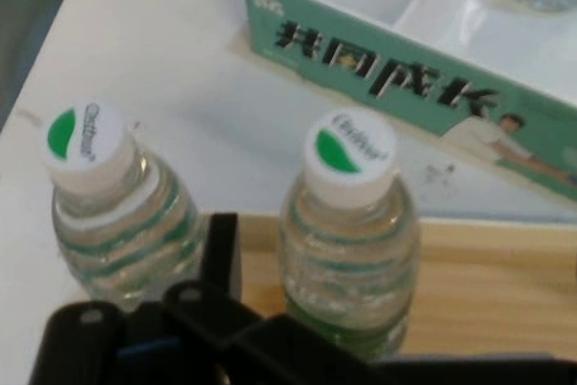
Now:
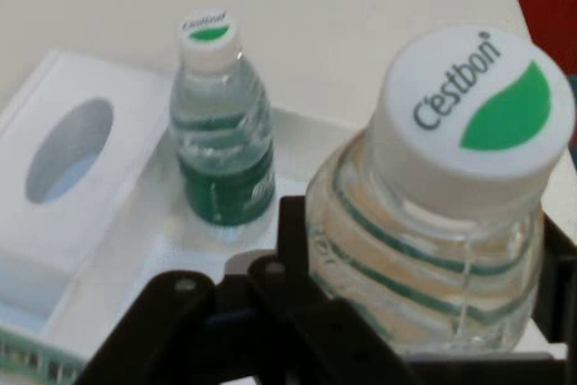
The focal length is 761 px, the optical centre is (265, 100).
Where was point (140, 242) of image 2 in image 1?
out of view
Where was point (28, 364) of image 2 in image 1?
[357, 71]
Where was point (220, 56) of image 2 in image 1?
out of view
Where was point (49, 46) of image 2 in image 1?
out of view
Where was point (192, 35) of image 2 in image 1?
out of view
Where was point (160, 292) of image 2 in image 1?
on the gripper
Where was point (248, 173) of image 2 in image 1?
out of view
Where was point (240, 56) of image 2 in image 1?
out of view
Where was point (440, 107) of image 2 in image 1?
out of view
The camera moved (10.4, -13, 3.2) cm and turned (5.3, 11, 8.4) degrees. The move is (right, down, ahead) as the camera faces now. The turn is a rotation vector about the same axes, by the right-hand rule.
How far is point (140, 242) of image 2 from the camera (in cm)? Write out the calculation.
In image 1: out of view, so can't triangulate
Estimated depth ~ 50.1 cm
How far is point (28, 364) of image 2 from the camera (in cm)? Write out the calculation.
In image 1: (357, 71)
Lens distortion: small
Without the rotation = (357, 71) rotated by (-5.3, -11, -8.4) degrees = (211, 139)
Shift in y = 139 - 364 = -225 px
Pixels from centre = 139 - 100 = 39 px
Depth = (focal length * move down - pixels from centre * move ahead) / shift = (761 * (-13) - 39 * 3.2) / (-225) = (-9893 - 124.8) / (-225) = -10017.8 / (-225) = 44.5 cm
